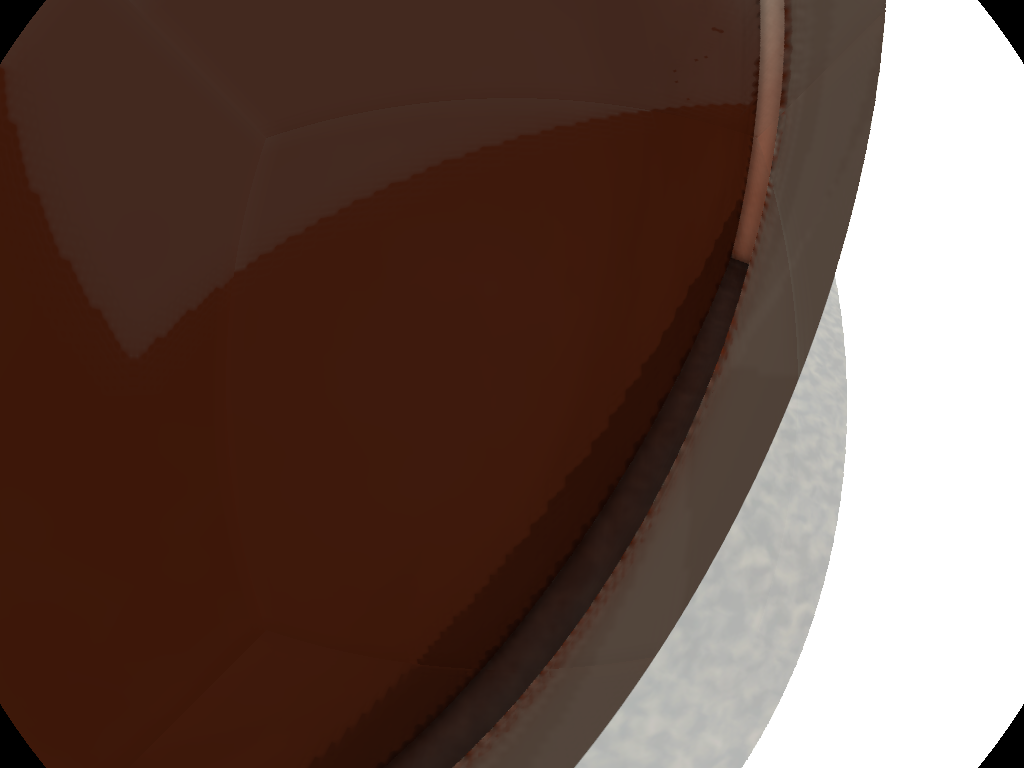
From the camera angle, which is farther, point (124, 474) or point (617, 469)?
point (617, 469)

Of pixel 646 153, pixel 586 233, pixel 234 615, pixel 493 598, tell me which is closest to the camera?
pixel 234 615

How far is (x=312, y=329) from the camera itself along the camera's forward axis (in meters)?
0.074

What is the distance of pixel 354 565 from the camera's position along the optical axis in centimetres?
11.8

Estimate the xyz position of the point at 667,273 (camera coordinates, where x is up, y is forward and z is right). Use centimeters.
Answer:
(11.1, 33.1, 15.6)

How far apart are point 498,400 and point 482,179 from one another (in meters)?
0.091

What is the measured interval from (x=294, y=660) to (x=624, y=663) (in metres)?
0.165

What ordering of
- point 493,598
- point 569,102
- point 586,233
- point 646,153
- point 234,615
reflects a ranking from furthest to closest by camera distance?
1. point 493,598
2. point 646,153
3. point 586,233
4. point 569,102
5. point 234,615

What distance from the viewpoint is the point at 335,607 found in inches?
4.57

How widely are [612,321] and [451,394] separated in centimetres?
15.3

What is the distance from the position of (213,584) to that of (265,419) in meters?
0.055

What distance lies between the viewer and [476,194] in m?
0.097

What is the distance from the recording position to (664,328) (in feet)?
1.390

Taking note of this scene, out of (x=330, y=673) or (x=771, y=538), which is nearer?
(x=330, y=673)

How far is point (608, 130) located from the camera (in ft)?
0.452

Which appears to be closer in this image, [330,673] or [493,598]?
[330,673]

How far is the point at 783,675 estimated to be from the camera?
1.173 feet

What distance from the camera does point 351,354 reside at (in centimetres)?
8.6

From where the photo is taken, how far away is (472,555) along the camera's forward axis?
0.209 m

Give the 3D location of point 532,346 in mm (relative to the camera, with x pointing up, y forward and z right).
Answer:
(17, 162, 9)

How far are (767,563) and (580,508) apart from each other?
0.438 meters

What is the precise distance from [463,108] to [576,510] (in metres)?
0.426

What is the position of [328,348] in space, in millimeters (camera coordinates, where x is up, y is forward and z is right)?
(9, 80, -44)
